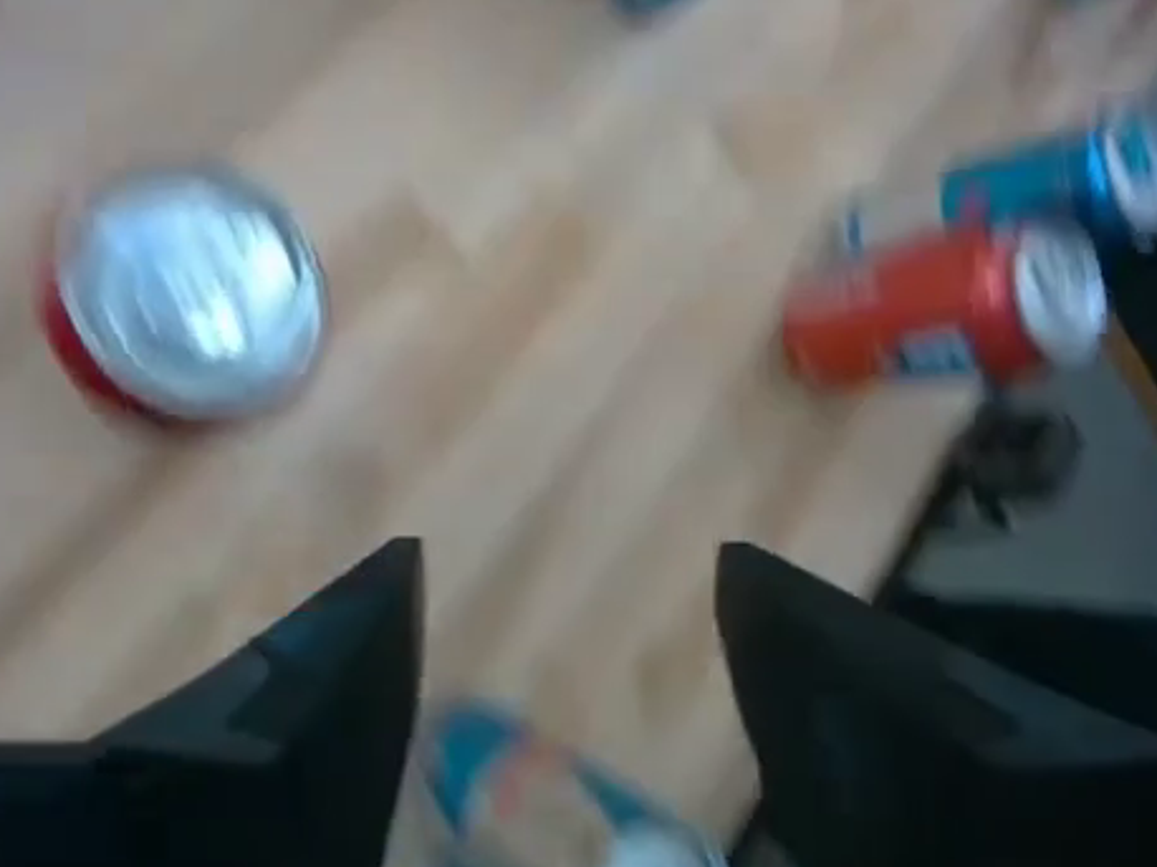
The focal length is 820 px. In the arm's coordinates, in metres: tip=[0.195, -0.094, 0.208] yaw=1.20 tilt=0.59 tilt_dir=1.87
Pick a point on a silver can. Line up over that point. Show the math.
Silver can: pixel (190, 269)
Where the gripper would land: (252, 489)
Offset right in the picture ≈ -0.037 m
Offset up in the picture ≈ 0.056 m
Picture right, in the arm's axes = (cos(yaw), sin(yaw)) = (cos(1.20), sin(1.20)) = (0.362, 0.932)
Picture up, in the arm's axes = (-sin(yaw), cos(yaw)) = (-0.932, 0.362)
Move = offset right × picture right + offset up × picture up = -0.037 × (0.362, 0.932) + 0.056 × (-0.932, 0.362) = (-0.066, -0.014) m
Goal = tip + move = (0.195, -0.094) + (-0.066, -0.014) = (0.129, -0.108) m
Distance to move = √((-0.066)² + (-0.014)²) = 0.067 m
Lined up before the move (within 0.02 m)? 0.067 ≥ 0.02, so no
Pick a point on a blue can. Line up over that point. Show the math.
Blue can: pixel (1100, 175)
Where the gripper would land: (252, 489)
Offset right in the picture ≈ 0.293 m
Offset up in the picture ≈ 0.119 m
Picture right, in the arm's axes = (cos(yaw), sin(yaw)) = (cos(1.20), sin(1.20)) = (0.362, 0.932)
Picture up, in the arm's axes = (-sin(yaw), cos(yaw)) = (-0.932, 0.362)
Move = offset right × picture right + offset up × picture up = 0.293 × (0.362, 0.932) + 0.119 × (-0.932, 0.362) = (-0.005, 0.316) m
Goal = tip + move = (0.195, -0.094) + (-0.005, 0.316) = (0.190, 0.222) m
Distance to move = √((-0.005)² + 0.316²) = 0.316 m
Lined up before the move (within 0.02 m)? 0.316 ≥ 0.02, so no
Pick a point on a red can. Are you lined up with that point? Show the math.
Red can: pixel (981, 299)
Where the gripper would land: (252, 489)
Offset right in the picture ≈ 0.251 m
Offset up in the picture ≈ 0.071 m
Picture right, in the arm's axes = (cos(yaw), sin(yaw)) = (cos(1.20), sin(1.20)) = (0.362, 0.932)
Picture up, in the arm's axes = (-sin(yaw), cos(yaw)) = (-0.932, 0.362)
Move = offset right × picture right + offset up × picture up = 0.251 × (0.362, 0.932) + 0.071 × (-0.932, 0.362) = (0.025, 0.260) m
Goal = tip + move = (0.195, -0.094) + (0.025, 0.260) = (0.220, 0.166) m
Distance to move = √(0.025² + 0.260²) = 0.261 m
Lined up (within 0.02 m)? 0.261 ≥ 0.02, so no
